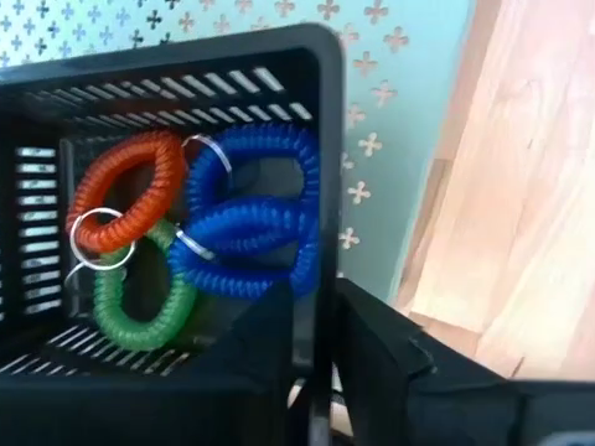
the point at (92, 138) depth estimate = 17.0 cm
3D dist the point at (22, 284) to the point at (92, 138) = 7.0 cm
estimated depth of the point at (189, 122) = 14.2 cm
